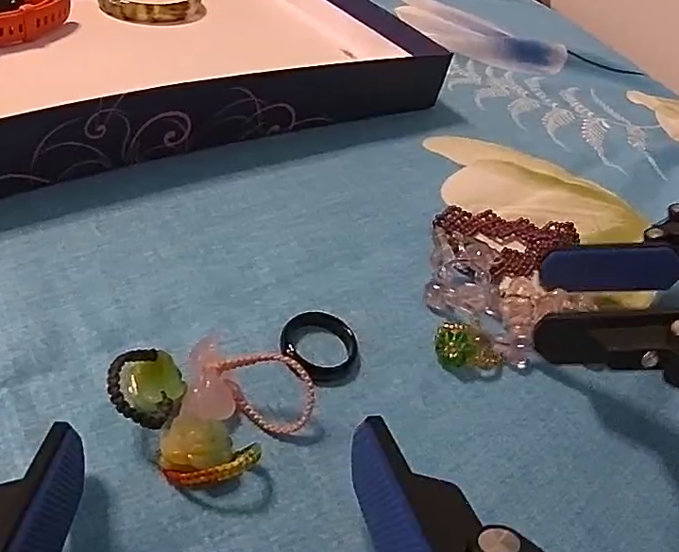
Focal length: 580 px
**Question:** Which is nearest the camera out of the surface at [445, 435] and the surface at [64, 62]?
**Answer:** surface at [445, 435]

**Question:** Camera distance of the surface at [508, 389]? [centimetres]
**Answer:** 17.6

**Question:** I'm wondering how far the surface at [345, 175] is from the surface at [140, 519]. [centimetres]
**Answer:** 15.5

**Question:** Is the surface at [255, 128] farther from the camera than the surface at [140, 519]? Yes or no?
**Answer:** yes

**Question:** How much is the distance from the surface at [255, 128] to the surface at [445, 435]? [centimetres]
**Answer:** 13.9

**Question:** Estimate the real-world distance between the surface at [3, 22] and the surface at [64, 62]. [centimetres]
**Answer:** 4.0

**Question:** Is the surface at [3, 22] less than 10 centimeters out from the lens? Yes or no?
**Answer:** no

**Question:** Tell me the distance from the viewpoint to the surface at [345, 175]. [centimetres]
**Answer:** 23.0

